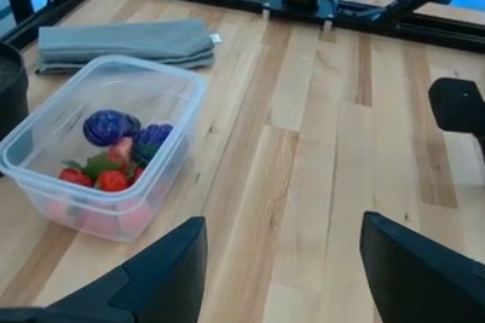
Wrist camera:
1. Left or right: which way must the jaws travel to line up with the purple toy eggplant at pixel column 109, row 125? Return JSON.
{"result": "left"}
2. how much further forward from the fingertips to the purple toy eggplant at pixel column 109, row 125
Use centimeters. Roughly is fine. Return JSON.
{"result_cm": 27}
